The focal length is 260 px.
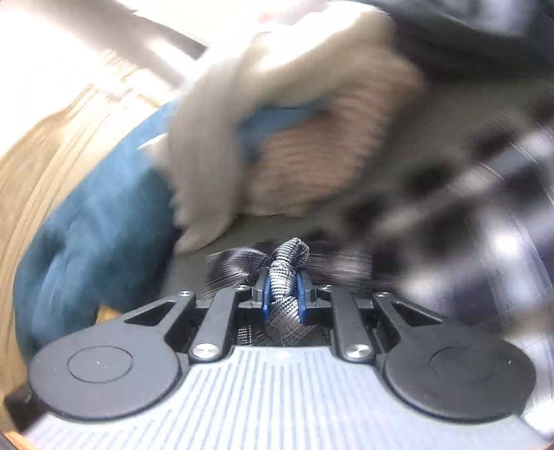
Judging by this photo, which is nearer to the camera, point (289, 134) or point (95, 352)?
point (95, 352)

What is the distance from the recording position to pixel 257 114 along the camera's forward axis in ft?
0.724

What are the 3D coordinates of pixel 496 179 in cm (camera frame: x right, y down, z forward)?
(13.3, -3.1, 11.8)

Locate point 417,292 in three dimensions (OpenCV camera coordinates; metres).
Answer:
(0.078, 0.038, 0.133)

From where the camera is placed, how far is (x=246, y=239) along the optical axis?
12.51 inches

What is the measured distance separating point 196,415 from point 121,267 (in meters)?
0.526

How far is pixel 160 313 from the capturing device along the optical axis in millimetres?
82

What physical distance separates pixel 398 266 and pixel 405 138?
114 mm

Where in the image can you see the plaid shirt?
(289, 263)

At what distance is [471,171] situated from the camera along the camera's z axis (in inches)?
5.31

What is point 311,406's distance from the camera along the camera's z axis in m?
0.045

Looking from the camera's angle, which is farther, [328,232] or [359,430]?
[328,232]

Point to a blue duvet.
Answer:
(90, 222)

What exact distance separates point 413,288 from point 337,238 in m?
0.082

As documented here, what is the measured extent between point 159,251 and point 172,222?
7.1cm

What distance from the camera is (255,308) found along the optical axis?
94 millimetres

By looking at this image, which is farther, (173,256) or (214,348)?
(173,256)

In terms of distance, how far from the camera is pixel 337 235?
0.208m

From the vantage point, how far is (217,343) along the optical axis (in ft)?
0.214
